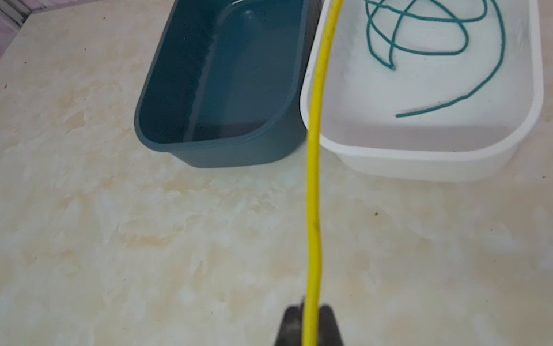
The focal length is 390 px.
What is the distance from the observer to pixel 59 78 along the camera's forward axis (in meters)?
0.575

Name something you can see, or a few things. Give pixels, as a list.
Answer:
- yellow wire [313,191]

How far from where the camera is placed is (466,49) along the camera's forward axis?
0.319m

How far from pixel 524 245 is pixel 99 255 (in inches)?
14.44

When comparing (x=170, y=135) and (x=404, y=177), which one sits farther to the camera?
(x=170, y=135)

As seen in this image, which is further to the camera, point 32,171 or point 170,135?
point 32,171

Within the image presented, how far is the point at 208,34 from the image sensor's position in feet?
1.502

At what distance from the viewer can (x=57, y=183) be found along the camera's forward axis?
47.6 cm

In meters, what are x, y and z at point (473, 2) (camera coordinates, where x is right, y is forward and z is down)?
(0.186, 0.332, -0.150)

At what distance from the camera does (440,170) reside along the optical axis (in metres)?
0.256

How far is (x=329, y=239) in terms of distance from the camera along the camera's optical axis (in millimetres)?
313

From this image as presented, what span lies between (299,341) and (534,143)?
0.890 feet

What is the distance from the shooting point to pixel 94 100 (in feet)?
1.694

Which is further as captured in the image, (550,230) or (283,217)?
(283,217)

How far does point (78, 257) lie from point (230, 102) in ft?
0.676

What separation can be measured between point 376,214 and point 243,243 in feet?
0.375

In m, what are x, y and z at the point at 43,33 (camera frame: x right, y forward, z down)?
(-0.389, 0.654, -0.222)

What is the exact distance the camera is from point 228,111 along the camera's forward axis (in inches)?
16.11
